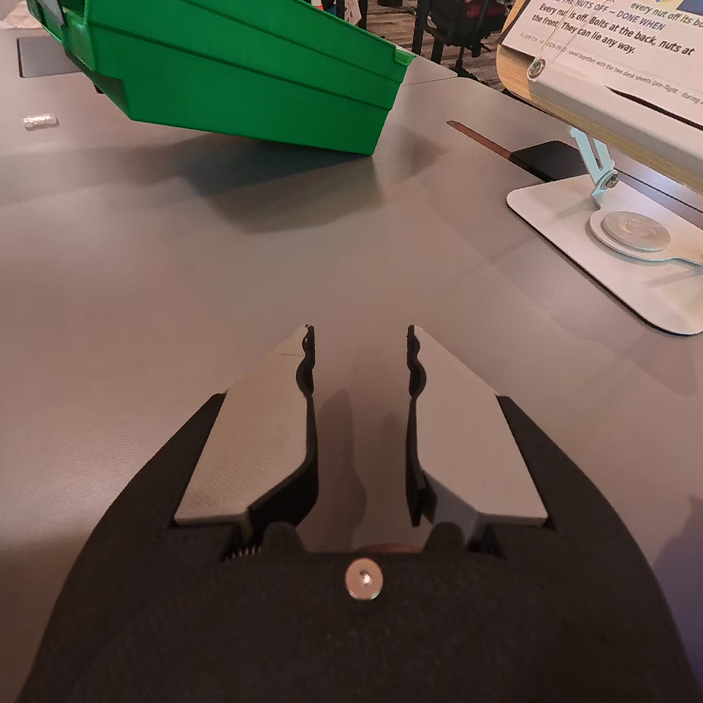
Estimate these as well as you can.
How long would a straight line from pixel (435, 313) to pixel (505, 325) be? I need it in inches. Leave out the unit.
2
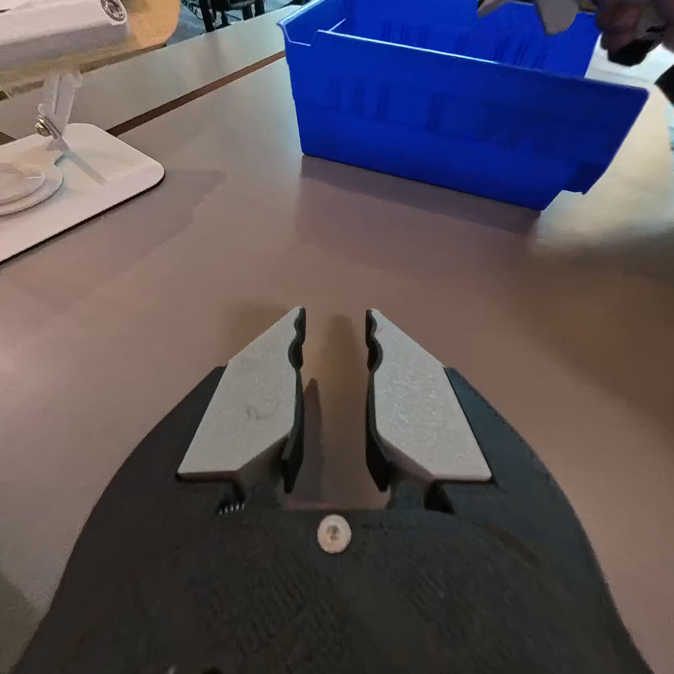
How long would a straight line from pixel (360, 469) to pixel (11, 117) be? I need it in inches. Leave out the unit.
21
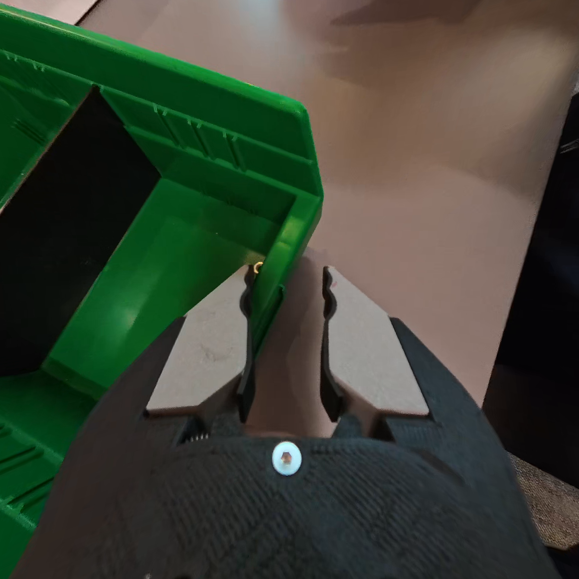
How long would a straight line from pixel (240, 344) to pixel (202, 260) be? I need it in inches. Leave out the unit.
5
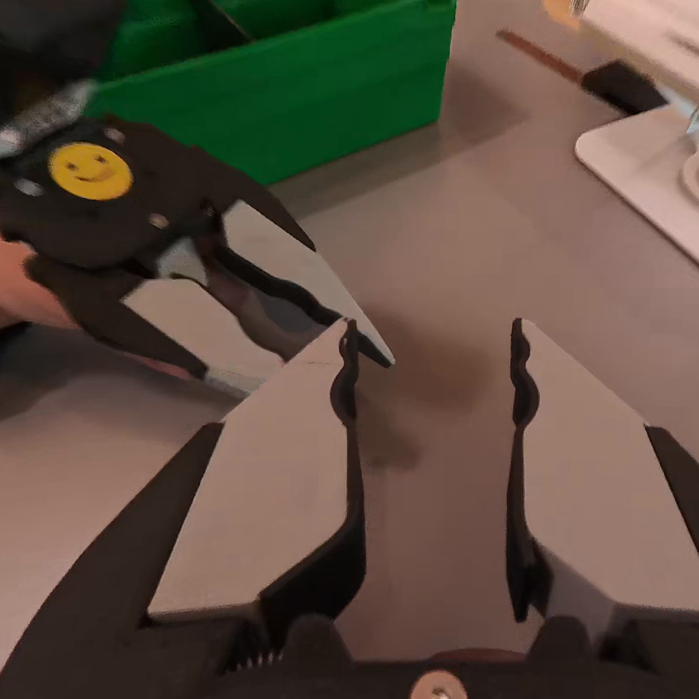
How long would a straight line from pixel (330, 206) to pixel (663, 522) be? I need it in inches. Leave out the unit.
14
